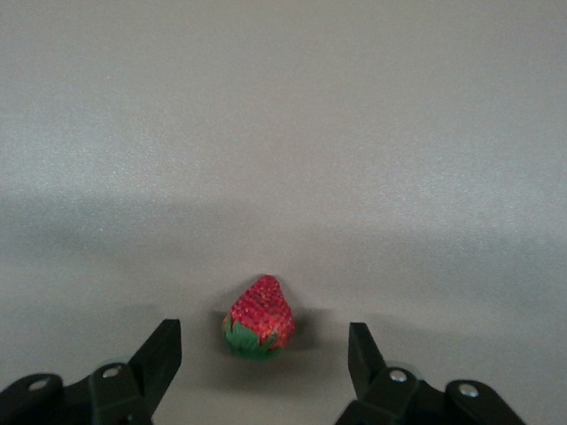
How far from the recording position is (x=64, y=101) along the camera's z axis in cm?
17.0

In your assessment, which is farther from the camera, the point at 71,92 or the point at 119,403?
the point at 71,92

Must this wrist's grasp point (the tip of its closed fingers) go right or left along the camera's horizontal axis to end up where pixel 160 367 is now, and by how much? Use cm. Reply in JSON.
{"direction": "left", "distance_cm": 3.8}

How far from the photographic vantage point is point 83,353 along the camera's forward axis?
6.73 inches

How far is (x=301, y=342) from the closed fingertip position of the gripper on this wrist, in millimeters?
19

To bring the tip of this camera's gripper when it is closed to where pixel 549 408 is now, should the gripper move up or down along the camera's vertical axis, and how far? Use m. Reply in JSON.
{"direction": "down", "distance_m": 0.032}

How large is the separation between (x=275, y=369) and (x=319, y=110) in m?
0.130

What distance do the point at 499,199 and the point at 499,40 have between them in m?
0.078

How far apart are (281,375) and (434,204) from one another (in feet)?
0.372

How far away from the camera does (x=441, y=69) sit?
16.6 cm

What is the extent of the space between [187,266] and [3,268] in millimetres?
93

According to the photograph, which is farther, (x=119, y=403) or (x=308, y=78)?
(x=308, y=78)

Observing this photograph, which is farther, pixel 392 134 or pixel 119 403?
pixel 392 134

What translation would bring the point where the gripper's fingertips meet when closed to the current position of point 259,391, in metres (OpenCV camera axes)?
(-0.003, 0.025, 0.006)

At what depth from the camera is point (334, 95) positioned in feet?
0.549

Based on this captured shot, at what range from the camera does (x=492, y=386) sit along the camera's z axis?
168mm

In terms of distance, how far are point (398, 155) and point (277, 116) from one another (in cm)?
6.2

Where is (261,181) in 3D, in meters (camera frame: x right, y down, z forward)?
(-0.012, -0.017, 0.168)

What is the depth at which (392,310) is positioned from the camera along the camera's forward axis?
168 mm

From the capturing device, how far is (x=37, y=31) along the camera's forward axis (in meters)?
0.170

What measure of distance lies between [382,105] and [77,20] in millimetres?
157

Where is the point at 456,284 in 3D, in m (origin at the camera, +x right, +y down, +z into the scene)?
(0.084, 0.034, 0.168)

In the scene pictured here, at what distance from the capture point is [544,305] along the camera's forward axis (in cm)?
16.7

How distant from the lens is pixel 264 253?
169mm

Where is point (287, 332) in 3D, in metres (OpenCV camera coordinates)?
(0.000, 0.050, 0.148)
